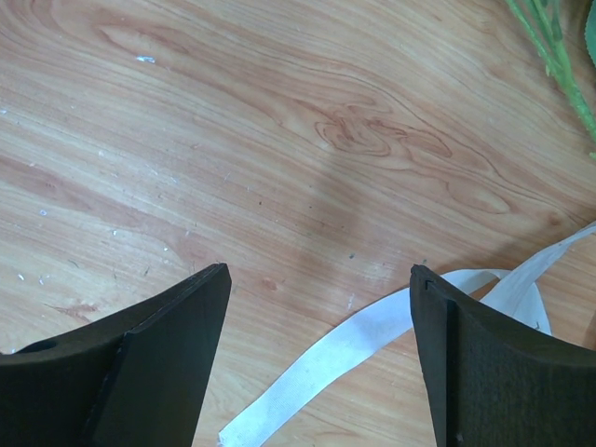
Measured from the camera, the ribbon at pixel <360, 345> is 0.248 m away.
In camera coordinates, pixel <539, 202> has a depth of 0.237 m.
Pixel <226, 31> is at a depth of 0.219 m.
Pixel <539, 202> lies at a distance from the ribbon at pixel <360, 345> of about 0.143 m.
Pixel <278, 47> lies at roughly 0.221 m from the camera.
